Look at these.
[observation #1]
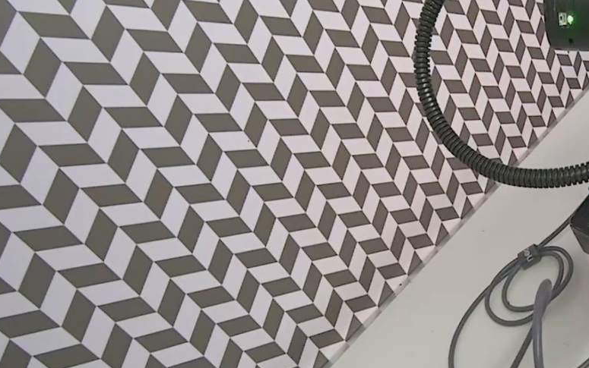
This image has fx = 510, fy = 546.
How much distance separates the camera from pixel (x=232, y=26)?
It's about 531mm away.
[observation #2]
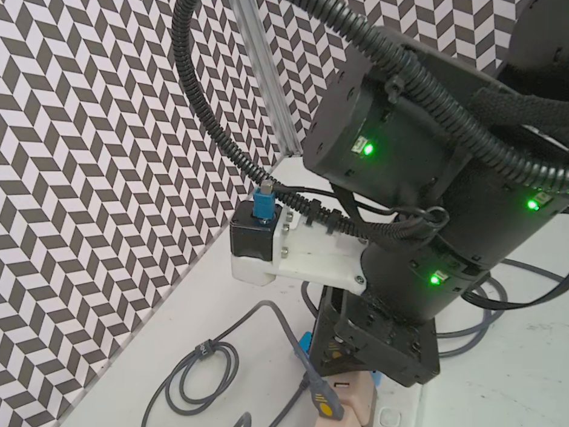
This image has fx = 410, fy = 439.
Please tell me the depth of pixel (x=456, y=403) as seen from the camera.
370mm, roughly.
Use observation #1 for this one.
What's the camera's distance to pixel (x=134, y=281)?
It's 538mm away.
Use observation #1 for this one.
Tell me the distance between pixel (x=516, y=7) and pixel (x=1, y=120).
533mm
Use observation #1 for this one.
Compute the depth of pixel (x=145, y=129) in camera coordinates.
Looks like 522mm.
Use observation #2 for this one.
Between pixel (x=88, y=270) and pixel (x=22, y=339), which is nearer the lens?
Pixel (x=22, y=339) is in front.
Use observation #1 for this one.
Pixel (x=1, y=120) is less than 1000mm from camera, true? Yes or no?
Yes.
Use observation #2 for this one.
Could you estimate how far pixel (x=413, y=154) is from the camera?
About 210mm.
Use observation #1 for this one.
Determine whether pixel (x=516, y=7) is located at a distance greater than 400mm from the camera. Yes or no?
Yes.
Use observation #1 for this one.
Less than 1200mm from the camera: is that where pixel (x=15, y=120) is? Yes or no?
Yes.
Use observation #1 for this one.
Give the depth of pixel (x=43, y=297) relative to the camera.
Approximately 518mm.
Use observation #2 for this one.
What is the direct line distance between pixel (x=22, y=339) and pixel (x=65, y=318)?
About 58mm apart.
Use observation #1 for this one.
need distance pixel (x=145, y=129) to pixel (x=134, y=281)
About 124mm, straight-line.
